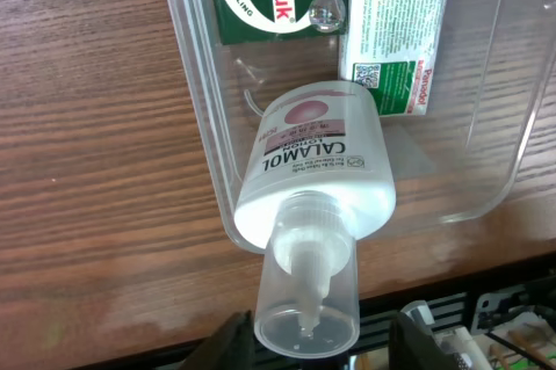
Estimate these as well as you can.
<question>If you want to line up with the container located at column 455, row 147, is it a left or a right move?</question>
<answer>right</answer>
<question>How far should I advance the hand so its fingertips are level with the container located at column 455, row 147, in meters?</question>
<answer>0.195 m</answer>
